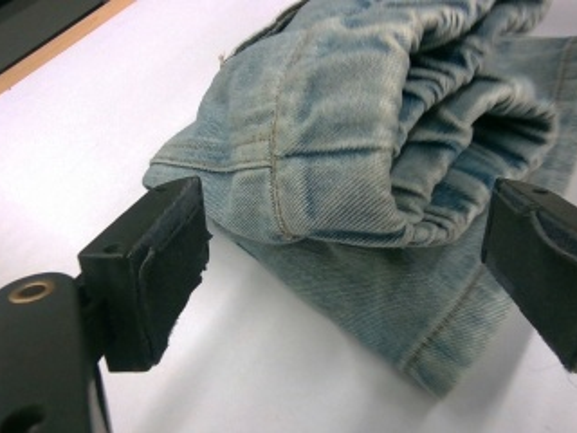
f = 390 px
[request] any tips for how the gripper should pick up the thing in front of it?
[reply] Pinch a thick fold, then lift slowly.
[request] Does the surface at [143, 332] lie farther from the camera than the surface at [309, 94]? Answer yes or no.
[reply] No
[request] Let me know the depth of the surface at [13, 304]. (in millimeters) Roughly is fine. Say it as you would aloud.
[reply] Seventy millimetres
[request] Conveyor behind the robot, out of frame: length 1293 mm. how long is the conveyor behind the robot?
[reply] The conveyor is 1293 mm long.
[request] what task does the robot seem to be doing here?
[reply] Probably grasping or folding clothing.
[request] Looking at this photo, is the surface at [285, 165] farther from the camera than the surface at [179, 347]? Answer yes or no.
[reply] No
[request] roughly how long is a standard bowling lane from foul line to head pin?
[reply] About 18.3 m (60 ft).
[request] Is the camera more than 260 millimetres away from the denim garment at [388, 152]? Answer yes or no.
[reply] No
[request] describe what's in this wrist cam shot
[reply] A crumpled piece of faded blue denim clothing lies on a white surface between two black gripper fingers.
